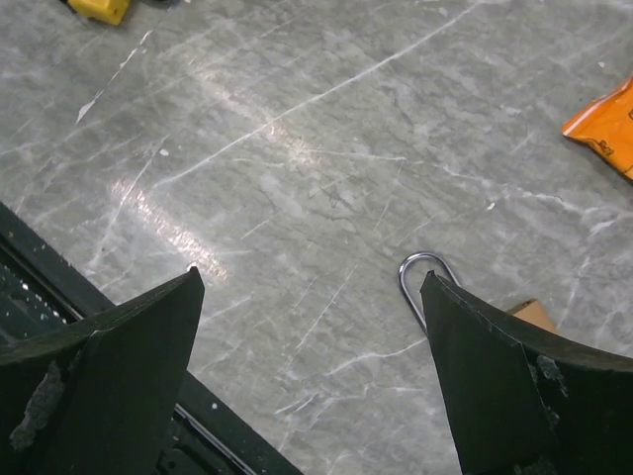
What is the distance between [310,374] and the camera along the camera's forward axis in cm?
33.4

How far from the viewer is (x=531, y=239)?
32.6 cm

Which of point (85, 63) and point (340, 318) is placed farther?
point (85, 63)

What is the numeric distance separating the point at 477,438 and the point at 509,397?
2.4cm

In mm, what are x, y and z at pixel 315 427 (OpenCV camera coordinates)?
(-8, 164, 332)

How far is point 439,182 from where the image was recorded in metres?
0.333

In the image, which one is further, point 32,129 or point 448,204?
point 32,129

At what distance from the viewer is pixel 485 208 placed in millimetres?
330

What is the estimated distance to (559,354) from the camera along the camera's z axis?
7.3cm

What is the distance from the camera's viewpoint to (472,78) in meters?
0.334

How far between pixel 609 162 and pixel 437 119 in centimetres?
14.8

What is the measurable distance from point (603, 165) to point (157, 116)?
391mm

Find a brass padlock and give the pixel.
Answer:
(534, 315)

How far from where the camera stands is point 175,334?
12.3 centimetres

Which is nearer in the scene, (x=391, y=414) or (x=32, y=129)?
(x=391, y=414)

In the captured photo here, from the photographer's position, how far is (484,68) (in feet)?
1.096

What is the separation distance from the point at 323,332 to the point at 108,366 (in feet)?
0.849

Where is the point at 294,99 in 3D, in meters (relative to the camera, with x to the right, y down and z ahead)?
(-0.026, -0.120, 0.344)
